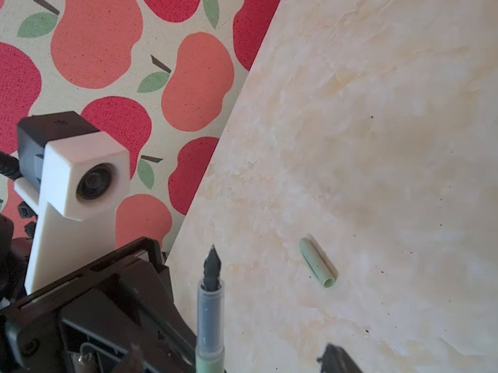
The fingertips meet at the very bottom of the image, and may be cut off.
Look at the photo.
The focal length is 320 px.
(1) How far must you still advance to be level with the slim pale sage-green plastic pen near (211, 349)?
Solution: 21 mm
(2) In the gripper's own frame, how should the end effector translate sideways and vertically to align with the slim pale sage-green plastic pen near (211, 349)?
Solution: 7 mm left; 21 mm down
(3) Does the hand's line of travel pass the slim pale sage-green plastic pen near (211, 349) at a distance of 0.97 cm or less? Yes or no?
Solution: no
